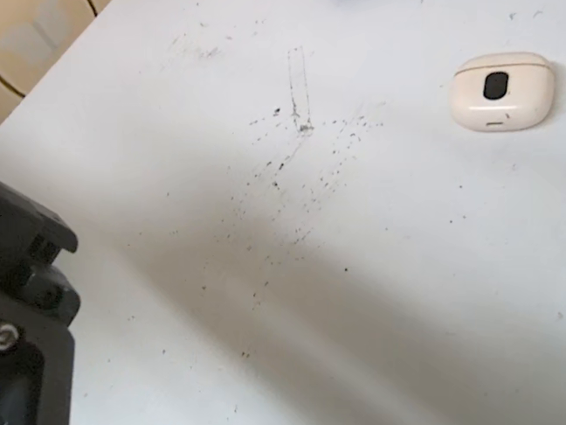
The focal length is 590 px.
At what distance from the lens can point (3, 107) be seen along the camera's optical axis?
25.89 inches

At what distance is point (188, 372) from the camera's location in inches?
13.70

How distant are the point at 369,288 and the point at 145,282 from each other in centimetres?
15.5

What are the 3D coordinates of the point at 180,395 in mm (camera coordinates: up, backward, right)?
(-99, -341, -61)

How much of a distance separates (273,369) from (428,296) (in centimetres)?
9.0

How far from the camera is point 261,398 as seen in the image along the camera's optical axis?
12.69 inches

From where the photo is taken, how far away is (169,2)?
22.84 inches

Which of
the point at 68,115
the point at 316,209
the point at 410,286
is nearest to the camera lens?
the point at 410,286

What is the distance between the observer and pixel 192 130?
46.2 cm

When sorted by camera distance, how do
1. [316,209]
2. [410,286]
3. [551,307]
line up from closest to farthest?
1. [551,307]
2. [410,286]
3. [316,209]

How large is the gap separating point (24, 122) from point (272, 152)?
0.30 metres

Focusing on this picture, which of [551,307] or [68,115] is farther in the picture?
[68,115]

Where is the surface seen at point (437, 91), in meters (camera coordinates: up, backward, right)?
(0.073, -0.388, 0.096)

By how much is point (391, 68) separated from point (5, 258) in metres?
0.32

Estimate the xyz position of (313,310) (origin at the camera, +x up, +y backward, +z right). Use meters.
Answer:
(-0.052, -0.339, 0.015)

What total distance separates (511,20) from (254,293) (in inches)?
9.14

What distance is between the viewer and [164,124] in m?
0.48

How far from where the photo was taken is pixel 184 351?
0.36m

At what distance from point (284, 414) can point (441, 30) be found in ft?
0.85

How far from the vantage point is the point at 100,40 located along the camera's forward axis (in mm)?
596

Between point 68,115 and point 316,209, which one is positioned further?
point 68,115

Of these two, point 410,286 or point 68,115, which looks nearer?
point 410,286

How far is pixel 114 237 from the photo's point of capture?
1.419 ft
